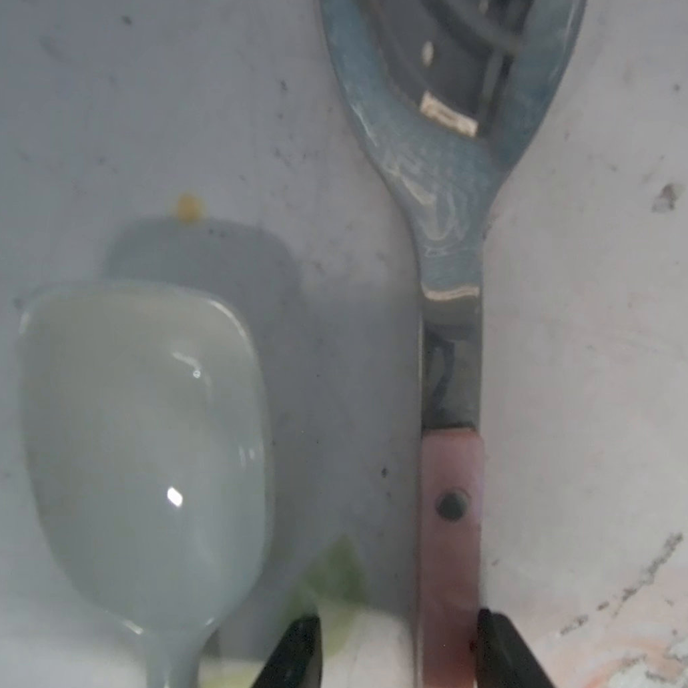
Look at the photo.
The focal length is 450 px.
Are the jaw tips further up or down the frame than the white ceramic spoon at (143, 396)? Down
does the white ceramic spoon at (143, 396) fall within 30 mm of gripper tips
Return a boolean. False
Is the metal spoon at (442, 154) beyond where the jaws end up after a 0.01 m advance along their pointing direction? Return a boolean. True
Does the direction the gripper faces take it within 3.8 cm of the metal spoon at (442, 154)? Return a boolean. False
